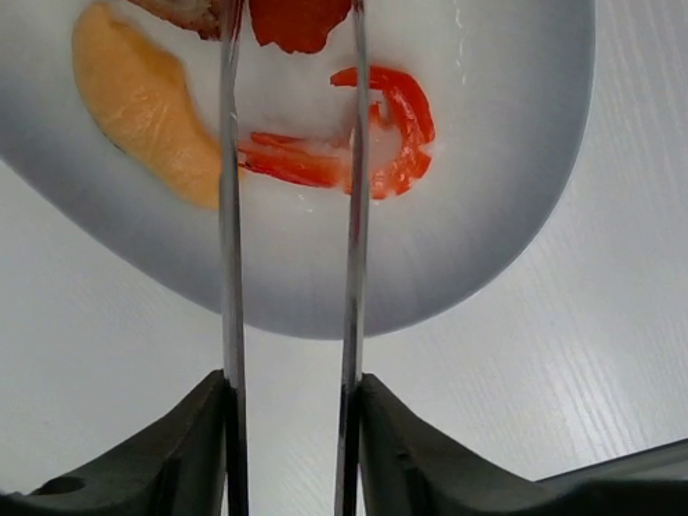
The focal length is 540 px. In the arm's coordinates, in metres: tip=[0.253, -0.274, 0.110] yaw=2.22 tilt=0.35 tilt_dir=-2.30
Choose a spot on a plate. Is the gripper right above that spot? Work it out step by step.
Plate: at (499, 49)
Spot straight below the gripper: (312, 264)
Offset right in the image ≈ 0.060 m
Offset up in the image ≈ 0.080 m
Image right, in the arm's axes = (cos(yaw), sin(yaw)) = (cos(2.22), sin(2.22)) = (-0.605, 0.797)
Image up, in the arm's axes = (-sin(yaw), cos(yaw)) = (-0.797, -0.605)
Move = offset right × image right + offset up × image up = 0.060 × (-0.605, 0.797) + 0.080 × (-0.797, -0.605) = (-0.100, -0.001) m
New position = tip + move = (0.253, -0.274) + (-0.100, -0.001) = (0.153, -0.275) m
Distance to move = √((-0.100)² + (-0.001)²) = 0.100 m
Lined up (within 0.02 m)? 0.100 ≥ 0.02, so no
